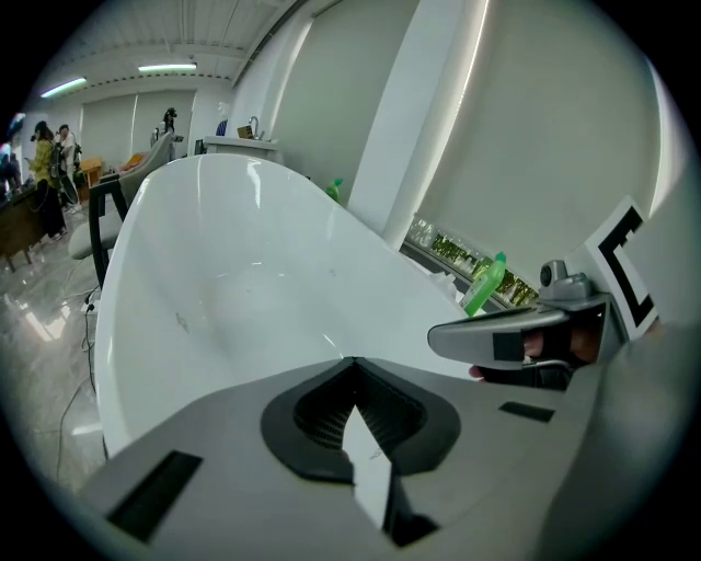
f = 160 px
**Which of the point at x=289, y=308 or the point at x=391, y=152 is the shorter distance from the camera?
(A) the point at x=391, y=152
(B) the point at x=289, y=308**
A

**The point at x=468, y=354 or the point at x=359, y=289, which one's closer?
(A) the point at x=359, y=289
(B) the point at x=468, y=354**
B

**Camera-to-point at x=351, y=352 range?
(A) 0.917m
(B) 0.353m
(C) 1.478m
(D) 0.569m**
D

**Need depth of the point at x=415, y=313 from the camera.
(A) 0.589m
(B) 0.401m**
B

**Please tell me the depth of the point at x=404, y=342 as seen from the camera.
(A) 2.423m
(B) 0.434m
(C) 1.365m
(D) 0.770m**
B

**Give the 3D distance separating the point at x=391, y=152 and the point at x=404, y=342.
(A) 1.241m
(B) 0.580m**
B

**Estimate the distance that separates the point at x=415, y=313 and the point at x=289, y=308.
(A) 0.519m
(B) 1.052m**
A

